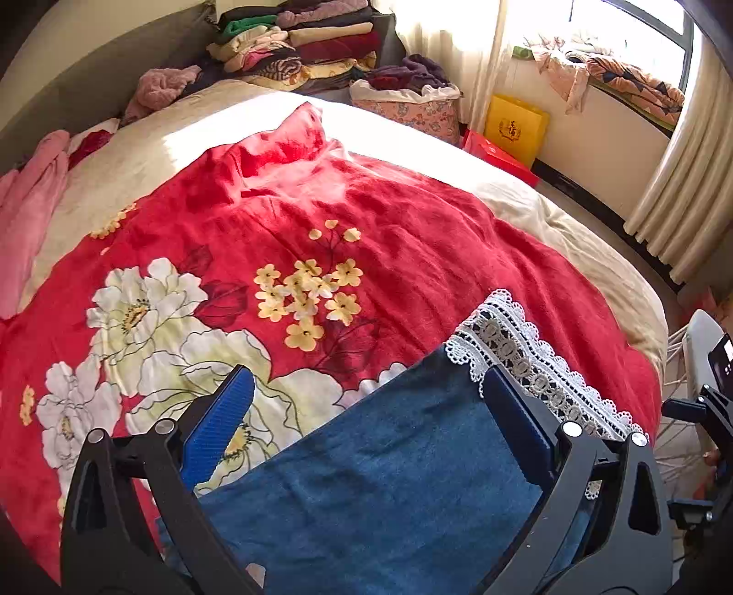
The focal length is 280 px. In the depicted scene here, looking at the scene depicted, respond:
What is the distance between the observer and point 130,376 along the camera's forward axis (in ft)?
0.552

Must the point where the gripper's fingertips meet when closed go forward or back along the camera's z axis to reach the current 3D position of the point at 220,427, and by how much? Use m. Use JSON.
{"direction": "back", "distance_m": 0.052}

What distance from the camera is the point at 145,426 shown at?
14.7 centimetres

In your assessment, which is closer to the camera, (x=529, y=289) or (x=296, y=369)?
(x=296, y=369)

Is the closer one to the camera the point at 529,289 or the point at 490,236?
the point at 529,289

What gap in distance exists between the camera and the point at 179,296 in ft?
0.724

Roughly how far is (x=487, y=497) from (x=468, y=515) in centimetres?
1.6

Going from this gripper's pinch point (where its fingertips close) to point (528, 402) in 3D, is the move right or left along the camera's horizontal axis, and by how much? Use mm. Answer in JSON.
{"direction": "right", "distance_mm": 55}

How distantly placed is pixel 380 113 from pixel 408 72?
0.890 ft

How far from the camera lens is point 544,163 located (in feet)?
3.846

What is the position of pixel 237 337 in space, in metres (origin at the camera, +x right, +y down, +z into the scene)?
(-0.101, 0.036, 0.204)

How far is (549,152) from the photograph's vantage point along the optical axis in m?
1.106

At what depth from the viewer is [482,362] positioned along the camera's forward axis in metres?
0.167

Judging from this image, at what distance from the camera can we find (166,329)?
0.653ft

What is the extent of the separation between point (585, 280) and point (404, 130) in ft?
1.320

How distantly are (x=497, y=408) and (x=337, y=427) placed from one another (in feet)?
0.314

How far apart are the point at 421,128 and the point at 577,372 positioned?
52.33 inches

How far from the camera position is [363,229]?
0.259 meters

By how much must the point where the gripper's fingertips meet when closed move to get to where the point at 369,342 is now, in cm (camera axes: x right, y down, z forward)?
(0.3, 0.1, 7.0)

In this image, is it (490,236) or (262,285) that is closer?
(262,285)

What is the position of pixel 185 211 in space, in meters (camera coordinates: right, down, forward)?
(-0.219, -0.098, 0.282)

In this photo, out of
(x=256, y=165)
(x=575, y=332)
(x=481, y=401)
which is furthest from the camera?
(x=256, y=165)

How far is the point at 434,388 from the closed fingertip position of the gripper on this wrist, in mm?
56

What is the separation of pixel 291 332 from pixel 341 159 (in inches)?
9.57

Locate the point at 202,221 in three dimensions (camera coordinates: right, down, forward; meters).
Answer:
(-0.188, -0.081, 0.280)

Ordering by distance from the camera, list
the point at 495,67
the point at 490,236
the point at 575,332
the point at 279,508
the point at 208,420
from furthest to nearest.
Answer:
1. the point at 495,67
2. the point at 490,236
3. the point at 575,332
4. the point at 279,508
5. the point at 208,420

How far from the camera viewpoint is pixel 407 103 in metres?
1.076
